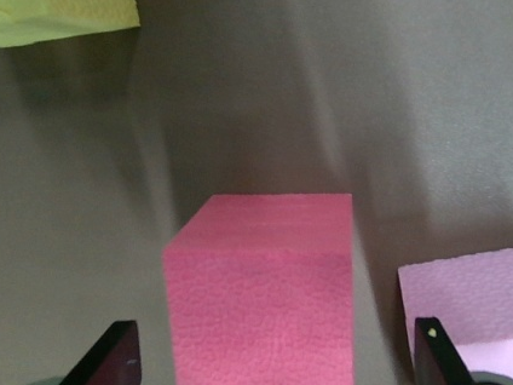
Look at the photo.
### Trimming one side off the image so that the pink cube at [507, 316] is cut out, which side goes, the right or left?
Right.

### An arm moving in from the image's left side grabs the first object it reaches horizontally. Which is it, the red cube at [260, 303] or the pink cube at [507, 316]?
The red cube.

